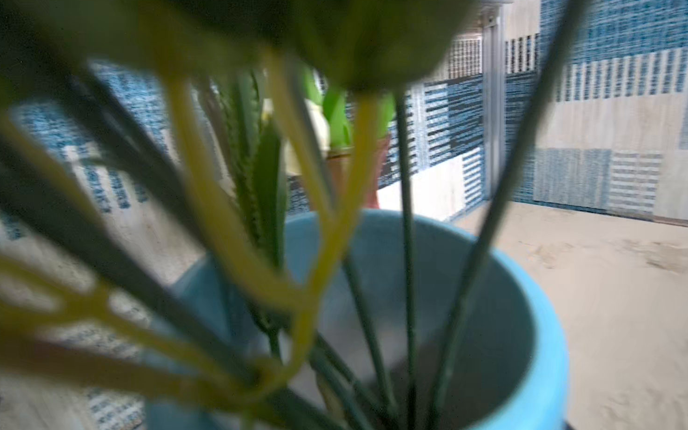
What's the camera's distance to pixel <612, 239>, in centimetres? ~45.4 cm.
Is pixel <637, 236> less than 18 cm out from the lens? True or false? False.
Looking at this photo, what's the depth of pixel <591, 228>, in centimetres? ~49.4 cm.
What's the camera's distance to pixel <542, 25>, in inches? ~22.2 in.
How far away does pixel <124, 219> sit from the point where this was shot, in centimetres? ~31.0 cm.
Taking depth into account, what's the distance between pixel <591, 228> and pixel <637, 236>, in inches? ~2.3 in.
